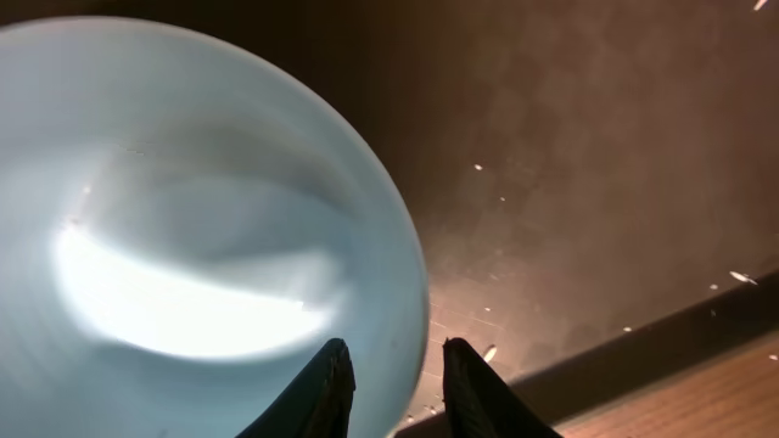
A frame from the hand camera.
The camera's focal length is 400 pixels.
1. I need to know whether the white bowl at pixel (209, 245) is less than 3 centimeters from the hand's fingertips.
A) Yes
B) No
B) No
